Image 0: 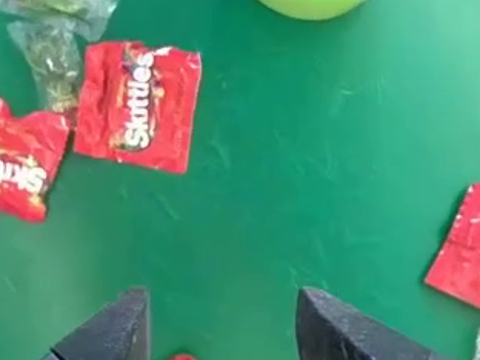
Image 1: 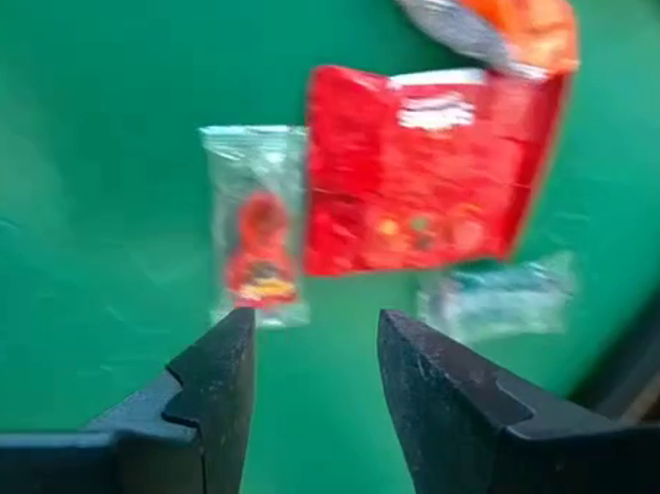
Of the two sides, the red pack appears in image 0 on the left.
